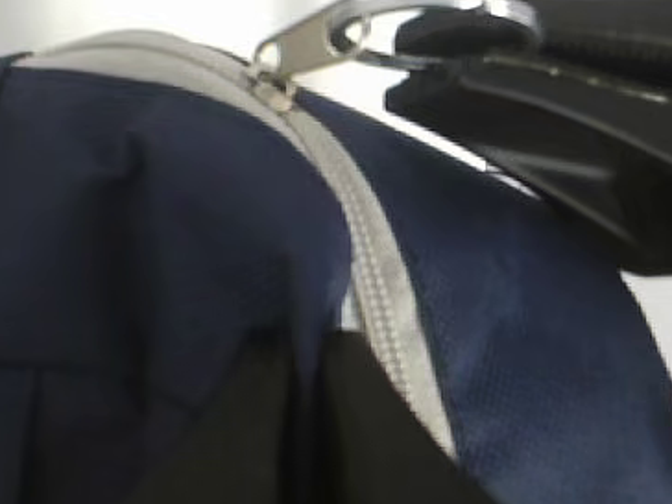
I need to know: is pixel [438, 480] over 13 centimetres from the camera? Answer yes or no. no
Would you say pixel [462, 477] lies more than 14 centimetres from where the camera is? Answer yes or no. no
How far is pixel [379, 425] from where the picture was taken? around 9.4 centimetres
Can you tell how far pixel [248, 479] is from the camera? around 8.2 centimetres
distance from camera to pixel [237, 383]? around 10.1 centimetres
